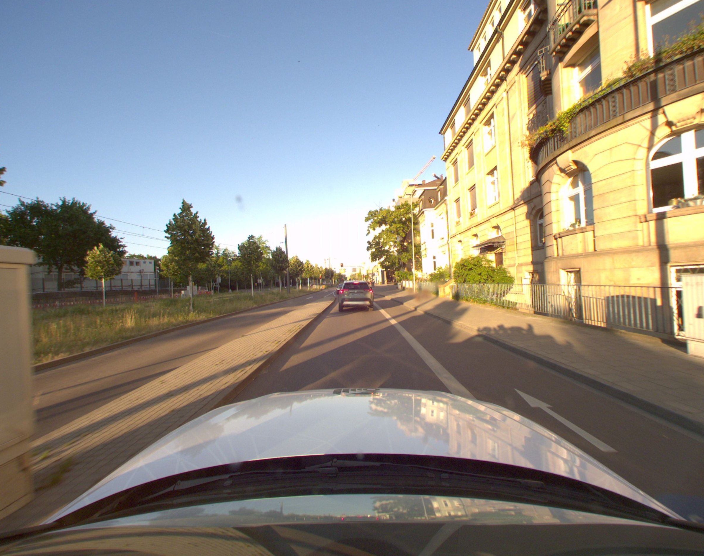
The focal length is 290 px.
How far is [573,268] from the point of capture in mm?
9418

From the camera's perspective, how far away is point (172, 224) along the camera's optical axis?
16.0 meters

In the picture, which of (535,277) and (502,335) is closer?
(502,335)

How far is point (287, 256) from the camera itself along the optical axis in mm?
36602

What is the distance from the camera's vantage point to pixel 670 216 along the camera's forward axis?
7033 millimetres

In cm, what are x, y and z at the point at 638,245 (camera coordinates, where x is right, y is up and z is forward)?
(763, 86, 764)

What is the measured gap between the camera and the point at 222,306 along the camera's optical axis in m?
18.8

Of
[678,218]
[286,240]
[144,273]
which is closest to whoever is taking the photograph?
[678,218]

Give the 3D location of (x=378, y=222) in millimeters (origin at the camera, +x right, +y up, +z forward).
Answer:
(4052, 8295, 43576)

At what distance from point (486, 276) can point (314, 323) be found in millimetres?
9939

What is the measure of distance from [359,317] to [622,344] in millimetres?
8641

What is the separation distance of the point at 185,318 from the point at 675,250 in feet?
55.2

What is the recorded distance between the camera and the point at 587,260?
345 inches

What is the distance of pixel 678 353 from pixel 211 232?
18.0 metres

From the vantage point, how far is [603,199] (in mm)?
8321

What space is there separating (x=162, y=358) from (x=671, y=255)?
1257 cm

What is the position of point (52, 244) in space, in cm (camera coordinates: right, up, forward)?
(-4278, 467, 4094)

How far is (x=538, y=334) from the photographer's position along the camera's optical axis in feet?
23.2

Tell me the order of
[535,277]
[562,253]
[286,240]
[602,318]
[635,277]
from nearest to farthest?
[635,277] → [602,318] → [562,253] → [535,277] → [286,240]

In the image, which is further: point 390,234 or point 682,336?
point 390,234

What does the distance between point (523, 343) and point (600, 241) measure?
15.9ft

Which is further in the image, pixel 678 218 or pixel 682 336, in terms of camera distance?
pixel 678 218

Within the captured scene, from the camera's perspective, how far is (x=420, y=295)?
83.9 ft
